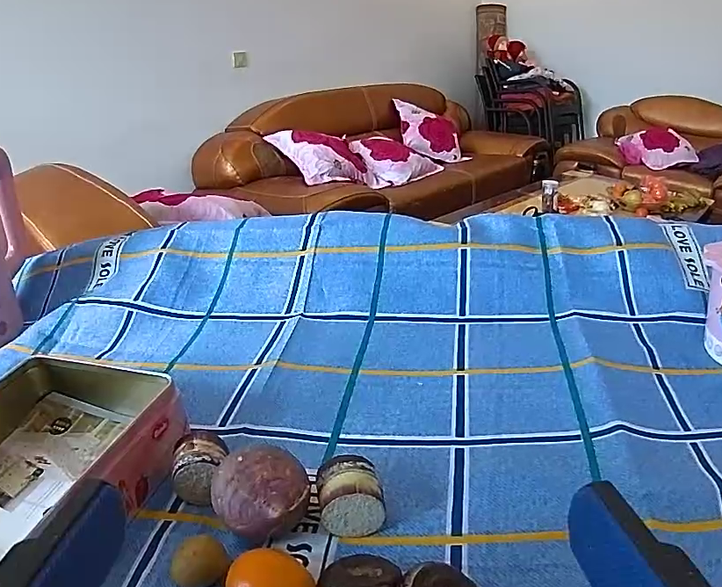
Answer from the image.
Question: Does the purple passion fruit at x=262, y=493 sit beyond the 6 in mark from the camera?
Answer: Yes

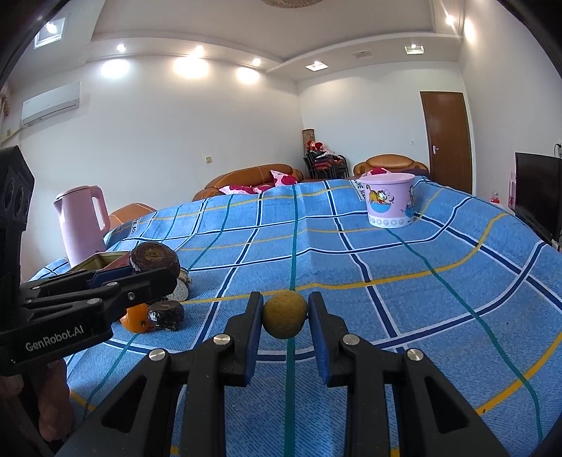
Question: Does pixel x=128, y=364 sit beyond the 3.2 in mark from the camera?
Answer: Yes

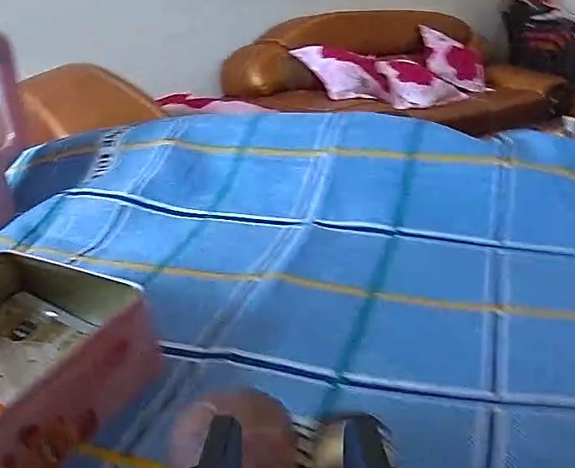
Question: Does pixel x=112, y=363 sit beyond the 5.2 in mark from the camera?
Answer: Yes

